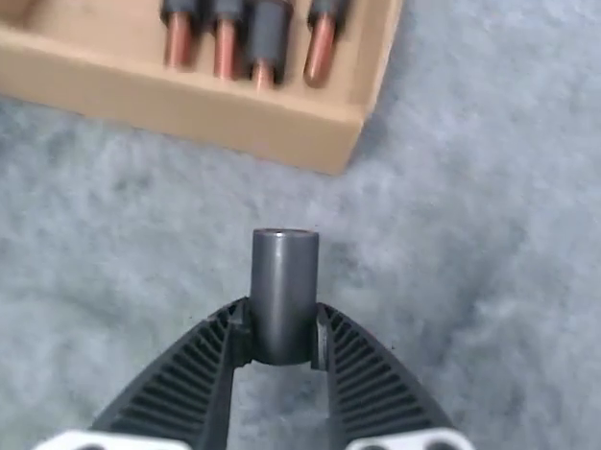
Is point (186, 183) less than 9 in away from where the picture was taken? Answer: Yep.
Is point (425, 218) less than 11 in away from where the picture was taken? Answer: Yep.
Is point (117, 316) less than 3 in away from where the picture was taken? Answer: Nope.
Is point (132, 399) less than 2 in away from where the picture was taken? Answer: Nope.
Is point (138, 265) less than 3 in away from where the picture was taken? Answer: Nope.
